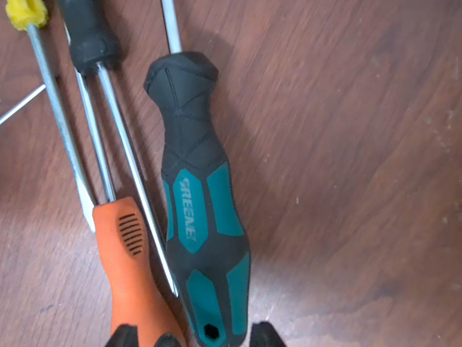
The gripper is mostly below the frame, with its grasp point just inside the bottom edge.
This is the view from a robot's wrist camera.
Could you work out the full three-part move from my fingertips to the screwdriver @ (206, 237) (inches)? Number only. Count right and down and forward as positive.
(0.1, -0.8, 1.0)

